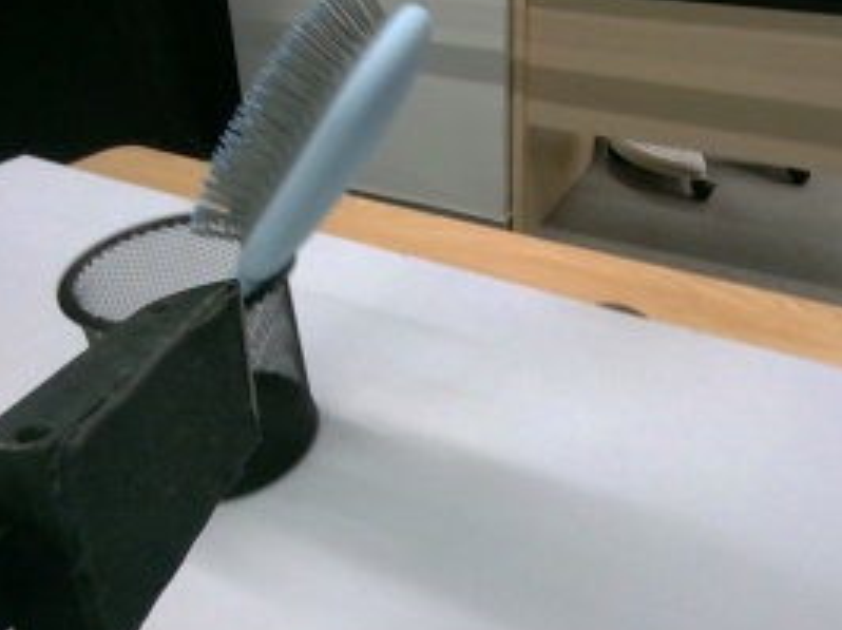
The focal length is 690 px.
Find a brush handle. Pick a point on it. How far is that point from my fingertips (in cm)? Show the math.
Where the fingertips would meet: at (558, 302), depth ≈ 11.2 cm
Brush handle: at (359, 112), depth ≈ 21.0 cm
Forward = object depth - fingertip depth = 21.0 - 11.2 = 9.8 cm
Right of the fingertips ≈ -5.3 cm
Down from the fingertips ≈ -5.2 cm
Distance = √(forward² + right² + down²) = √(9.8² + (-5.3)² + (-5.2)²) = 12.3 cm
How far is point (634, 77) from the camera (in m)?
1.408
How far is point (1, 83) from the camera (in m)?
1.343
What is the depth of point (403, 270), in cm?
45.9
